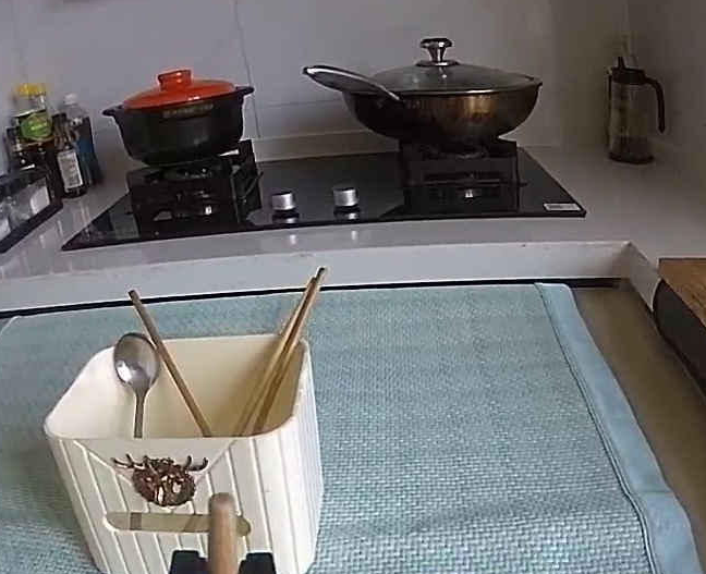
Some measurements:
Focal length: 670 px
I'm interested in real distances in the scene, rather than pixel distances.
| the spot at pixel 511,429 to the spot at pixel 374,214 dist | 456 millimetres |
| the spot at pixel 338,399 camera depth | 623 millimetres |
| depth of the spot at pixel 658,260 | 690 millimetres |
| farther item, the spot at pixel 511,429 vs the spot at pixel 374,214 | the spot at pixel 374,214 |
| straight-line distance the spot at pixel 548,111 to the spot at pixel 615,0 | 283 millimetres |
